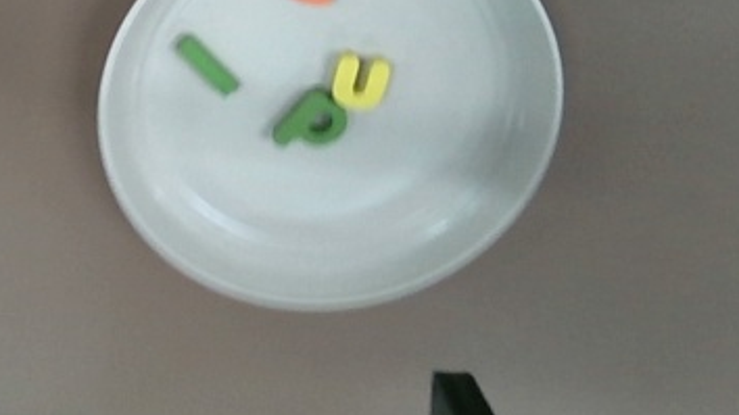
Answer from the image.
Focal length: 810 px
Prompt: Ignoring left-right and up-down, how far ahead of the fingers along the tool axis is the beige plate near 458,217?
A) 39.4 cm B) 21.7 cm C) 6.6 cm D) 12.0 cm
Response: B

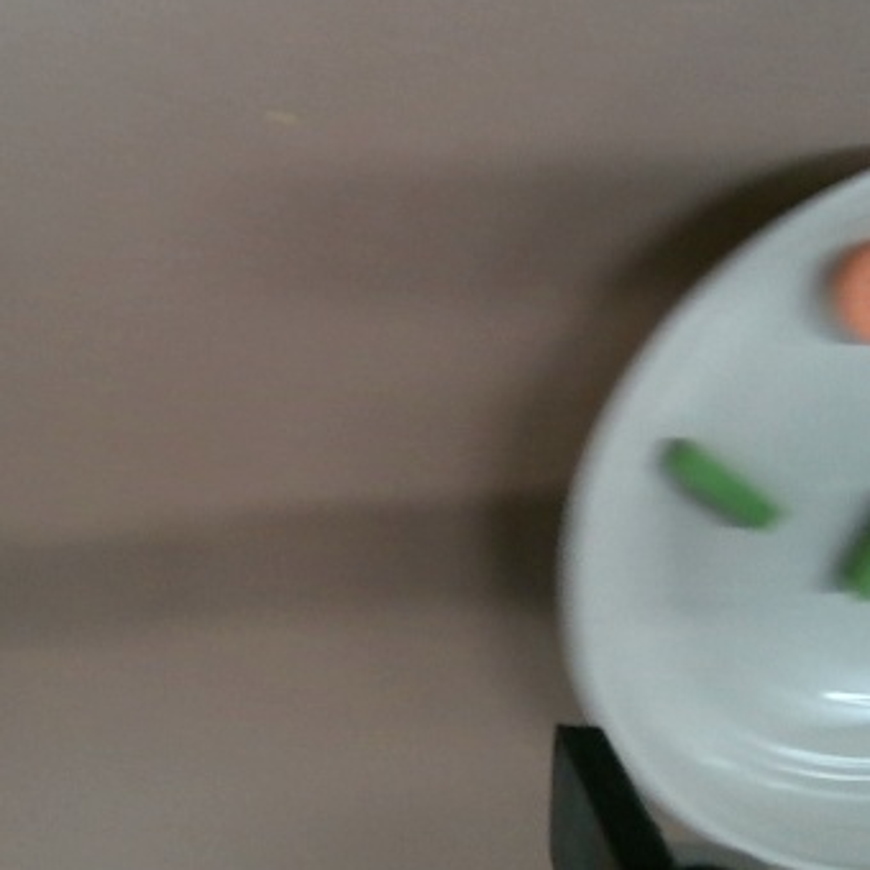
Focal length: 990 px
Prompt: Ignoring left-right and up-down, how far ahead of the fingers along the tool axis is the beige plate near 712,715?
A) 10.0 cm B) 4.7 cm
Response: A

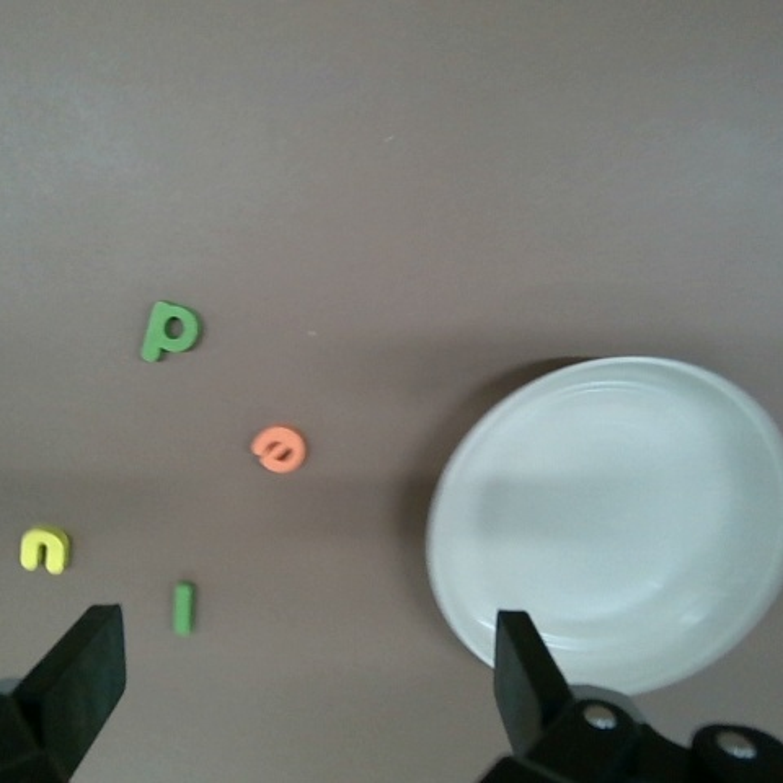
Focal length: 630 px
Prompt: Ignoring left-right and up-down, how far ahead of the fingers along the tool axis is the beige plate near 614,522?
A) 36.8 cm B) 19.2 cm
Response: B

